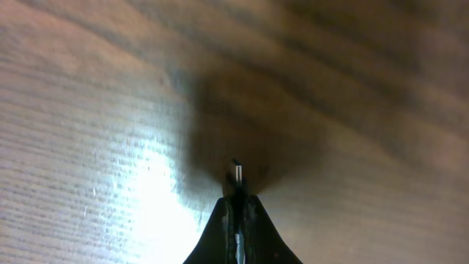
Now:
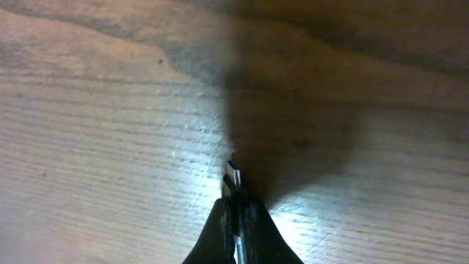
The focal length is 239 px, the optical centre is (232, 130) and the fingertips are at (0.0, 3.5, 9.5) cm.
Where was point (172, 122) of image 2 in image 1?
[156, 136]
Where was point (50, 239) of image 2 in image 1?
out of view
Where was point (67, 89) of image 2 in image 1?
[48, 84]
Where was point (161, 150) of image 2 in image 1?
[136, 161]
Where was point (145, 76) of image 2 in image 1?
[142, 91]
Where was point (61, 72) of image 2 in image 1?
[47, 67]
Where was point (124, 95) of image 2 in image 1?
[113, 103]
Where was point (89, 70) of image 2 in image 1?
[83, 72]
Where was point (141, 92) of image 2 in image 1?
[133, 104]
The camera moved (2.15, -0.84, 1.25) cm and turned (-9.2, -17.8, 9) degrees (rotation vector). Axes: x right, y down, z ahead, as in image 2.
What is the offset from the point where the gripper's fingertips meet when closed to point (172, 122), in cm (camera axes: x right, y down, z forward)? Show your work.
In image 1: (156, 136)
Lens distortion: small
With the camera's turn undone = (156, 136) rotated by (9.2, 17.8, -9) degrees = (231, 104)
Disparity in x = 231 - 172 = 59 px
Pixels from centre = 231 - 232 = -1 px
Depth = (focal length * move right - pixels from centre * move ahead) / disparity = (239 * 2.15 - (-1) * 1.25) / 59 = (513.85 - (-1.25)) / 59 = 515.1 / 59 = 8.7 cm
Right of the camera = (x - centre x) * depth / focal length = (172 - 232) * 8.7 / 239 = -2.2 cm
Down from the camera = (y - centre y) * depth / focal length = (122 - 130) * 8.7 / 239 = -0.3 cm
From the fingertips = (right, down, depth) - fingertips = (-2.2, -0.3, 8.7) - (0.0, 3.5, 9.5) = (-2.2, -3.8, -0.8) cm
Between the fingers? no
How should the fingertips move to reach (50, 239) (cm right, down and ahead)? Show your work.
In image 1: out of view, so can't triangulate
Estimated depth ~ 14.1 cm
Right of the camera ~ -10.9 cm
Down from the camera ~ 6.5 cm
From the fingertips = (right, down, depth) - fingertips = (-10.9, 6.5, 14.1) - (0.0, 3.5, 9.5) = (-10.9, 3.0, 4.6) cm
Between the fingers? no
